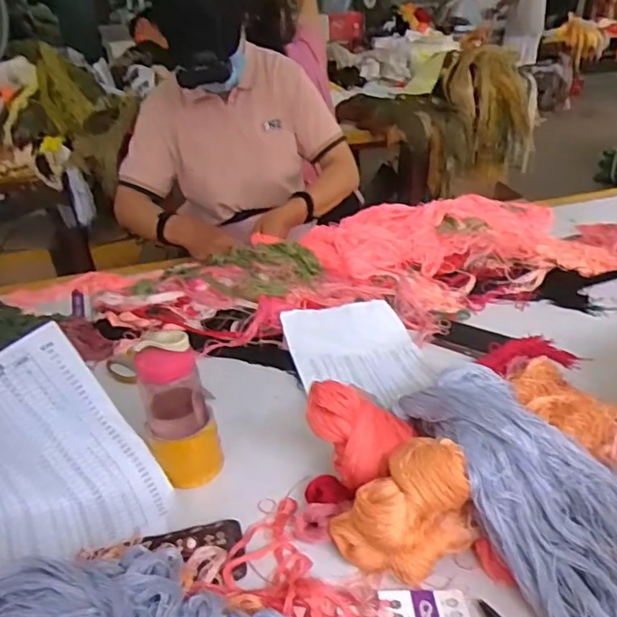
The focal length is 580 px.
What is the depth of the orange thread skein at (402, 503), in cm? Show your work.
Edge pixels: (348, 562), (461, 450)
Physical size: about 15.8 cm
Size in pixels = sqrt((461 - 348)^2 + (562 - 450)^2) = 159 px
Distance from the camera = focal length * physical size / size in pixels = 580 * 15.8 / 159 = 57.6 cm
